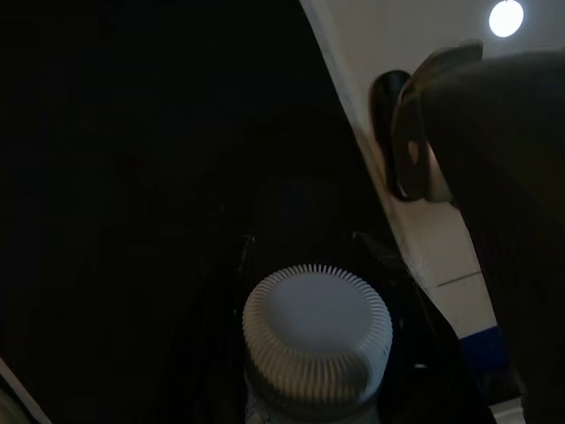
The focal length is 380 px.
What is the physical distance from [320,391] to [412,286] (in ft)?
0.092

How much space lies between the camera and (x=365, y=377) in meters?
0.070

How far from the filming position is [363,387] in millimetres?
74

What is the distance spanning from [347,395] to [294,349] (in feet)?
0.056

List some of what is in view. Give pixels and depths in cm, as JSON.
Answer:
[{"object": "white-capped bottle", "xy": [315, 335], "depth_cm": 6.8}]

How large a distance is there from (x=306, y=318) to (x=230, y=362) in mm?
16

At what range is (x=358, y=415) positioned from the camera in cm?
7.3

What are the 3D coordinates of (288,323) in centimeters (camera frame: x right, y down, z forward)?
(0.1, 2.0, 6.9)

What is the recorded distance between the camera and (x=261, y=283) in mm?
75

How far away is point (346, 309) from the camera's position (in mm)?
71

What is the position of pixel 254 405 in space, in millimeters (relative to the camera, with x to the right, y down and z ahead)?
(-5, 38, 75)

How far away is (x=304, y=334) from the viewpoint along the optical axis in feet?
0.222

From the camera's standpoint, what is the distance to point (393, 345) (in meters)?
0.071

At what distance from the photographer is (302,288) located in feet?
0.242

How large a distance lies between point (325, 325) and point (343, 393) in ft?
0.054
